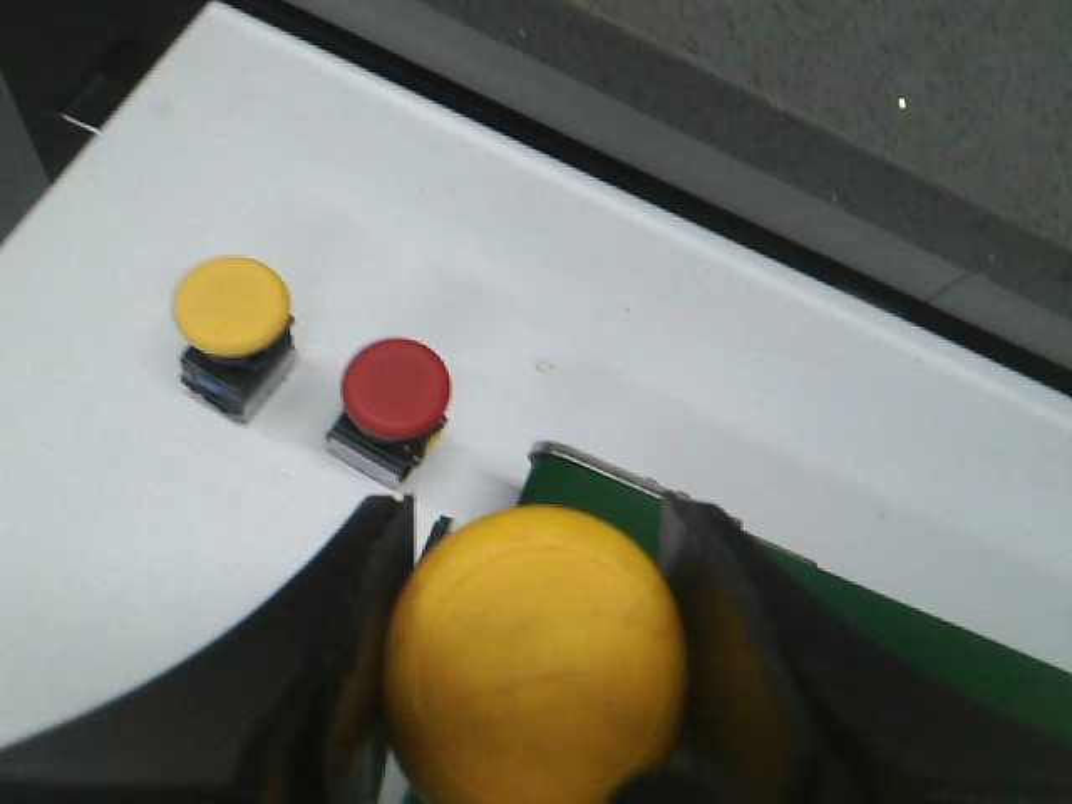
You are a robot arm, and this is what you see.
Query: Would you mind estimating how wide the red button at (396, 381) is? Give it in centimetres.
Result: 3.6 centimetres
